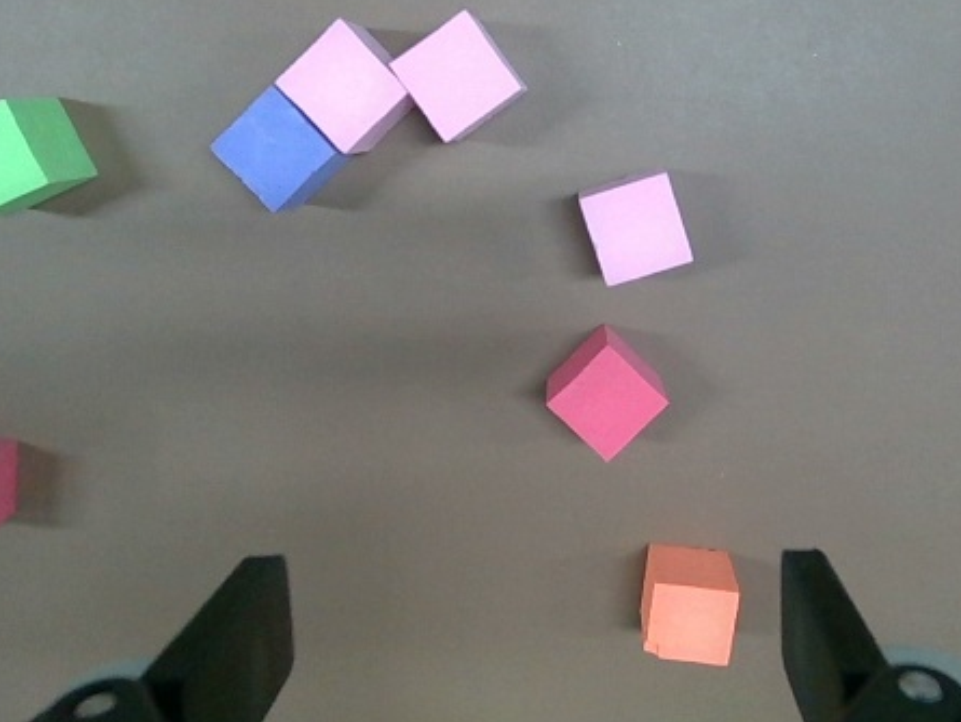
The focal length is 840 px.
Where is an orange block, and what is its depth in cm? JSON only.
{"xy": [694, 604], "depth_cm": 59.0}
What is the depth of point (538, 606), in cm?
65.3
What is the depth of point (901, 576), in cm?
64.9
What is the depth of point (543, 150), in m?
0.590
